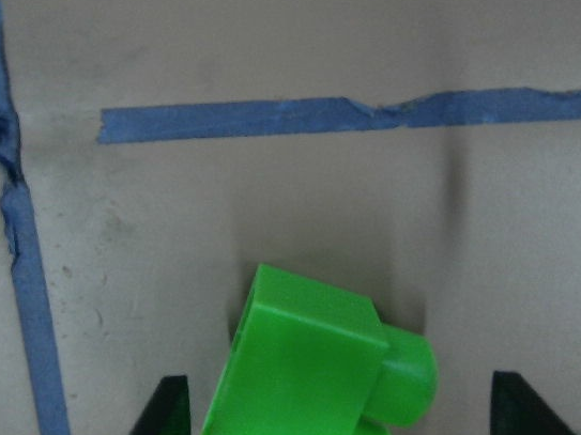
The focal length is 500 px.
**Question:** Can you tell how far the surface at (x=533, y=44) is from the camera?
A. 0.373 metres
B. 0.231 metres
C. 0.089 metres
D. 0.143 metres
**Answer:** D

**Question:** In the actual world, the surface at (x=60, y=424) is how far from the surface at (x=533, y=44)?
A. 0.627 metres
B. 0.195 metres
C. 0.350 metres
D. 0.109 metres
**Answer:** B

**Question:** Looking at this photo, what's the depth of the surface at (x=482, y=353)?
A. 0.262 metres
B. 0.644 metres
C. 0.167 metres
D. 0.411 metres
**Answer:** C

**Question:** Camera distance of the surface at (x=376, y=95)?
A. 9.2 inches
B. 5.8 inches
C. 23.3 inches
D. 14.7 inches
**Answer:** B

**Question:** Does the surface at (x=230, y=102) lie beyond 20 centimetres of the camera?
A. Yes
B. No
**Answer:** B

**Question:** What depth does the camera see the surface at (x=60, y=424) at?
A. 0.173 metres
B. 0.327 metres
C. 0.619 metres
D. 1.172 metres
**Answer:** A

